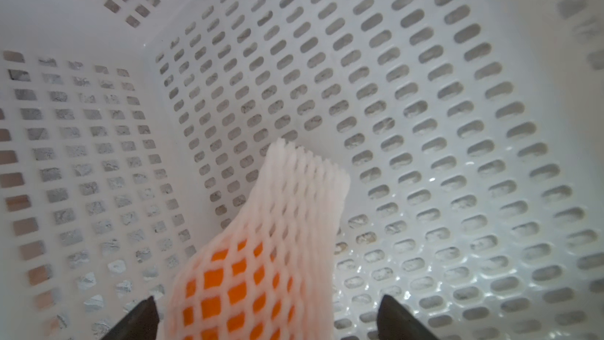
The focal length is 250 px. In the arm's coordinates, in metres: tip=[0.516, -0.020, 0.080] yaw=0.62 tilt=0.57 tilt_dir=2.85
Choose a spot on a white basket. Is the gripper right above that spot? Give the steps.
White basket: pixel (72, 18)
Spot straight below the gripper: (266, 307)
Offset right in the image ≈ -0.124 m
Offset up in the image ≈ 0.131 m
Image right, in the arm's axes = (cos(yaw), sin(yaw)) = (cos(0.62), sin(0.62)) = (0.814, 0.581)
Image up, in the arm's axes = (-sin(yaw), cos(yaw)) = (-0.581, 0.814)
Move = offset right · image right + offset up · image up = -0.124 · (0.814, 0.581) + 0.131 · (-0.581, 0.814) = (-0.177, 0.035) m
Goal = tip + move = (0.516, -0.020) + (-0.177, 0.035) = (0.339, 0.015) m
Distance to move = √((-0.177)² + 0.035²) = 0.180 m
Lined up (within 0.02 m)? 0.180 ≥ 0.02, so no
